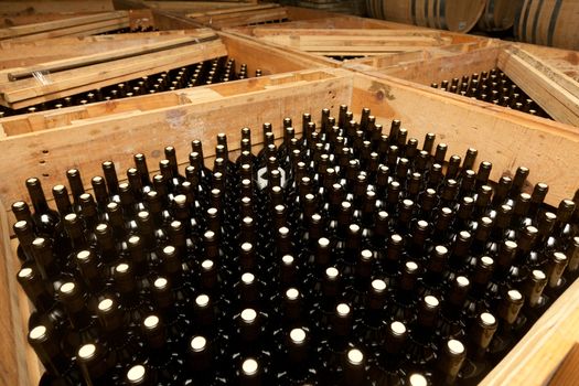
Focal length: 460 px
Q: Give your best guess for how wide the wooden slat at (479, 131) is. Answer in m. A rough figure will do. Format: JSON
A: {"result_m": 0.2}
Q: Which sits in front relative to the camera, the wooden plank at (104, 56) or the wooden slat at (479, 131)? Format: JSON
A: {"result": "wooden slat"}
